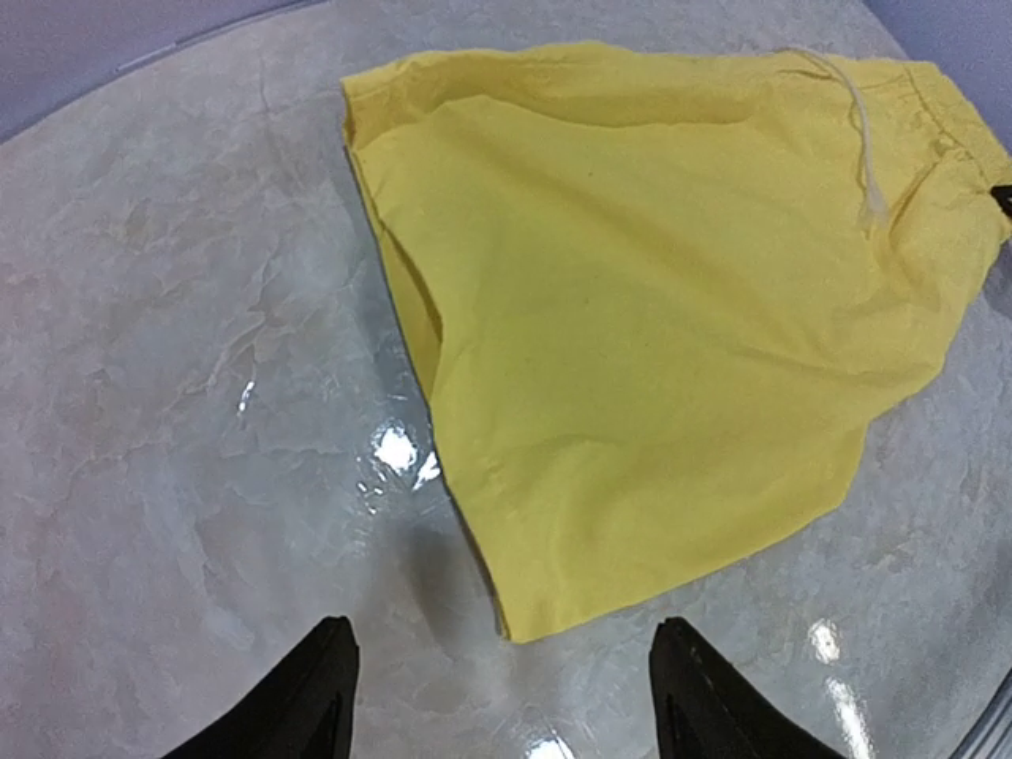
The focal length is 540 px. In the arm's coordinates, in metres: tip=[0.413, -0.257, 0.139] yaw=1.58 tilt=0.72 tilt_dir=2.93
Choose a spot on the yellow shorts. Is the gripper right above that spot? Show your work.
Yellow shorts: at (661, 324)
Spot straight below the gripper: (442, 571)
Offset right in the image ≈ 0.104 m
Offset up in the image ≈ 0.117 m
Image right, in the arm's axes = (cos(yaw), sin(yaw)) = (cos(1.58), sin(1.58)) = (-0.009, 1.000)
Image up, in the arm's axes = (-sin(yaw), cos(yaw)) = (-1.000, -0.009)
Move = offset right × image right + offset up × image up = 0.104 × (-0.009, 1.000) + 0.117 × (-1.000, -0.009) = (-0.118, 0.103) m
New position = tip + move = (0.413, -0.257) + (-0.118, 0.103) = (0.295, -0.154) m
Distance to move = √((-0.118)² + 0.103²) = 0.157 m
Lined up (within 0.02 m)? 0.157 ≥ 0.02, so no
